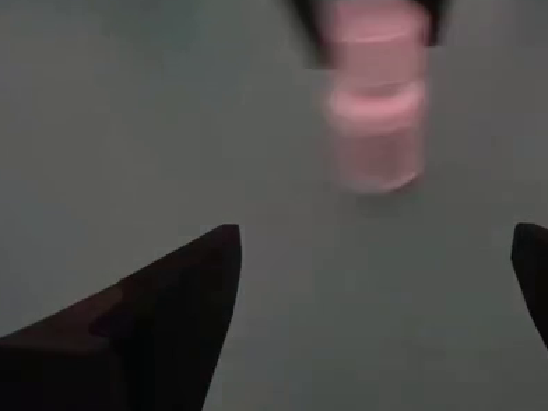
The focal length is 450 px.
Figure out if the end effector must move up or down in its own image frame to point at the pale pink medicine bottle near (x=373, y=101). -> Up
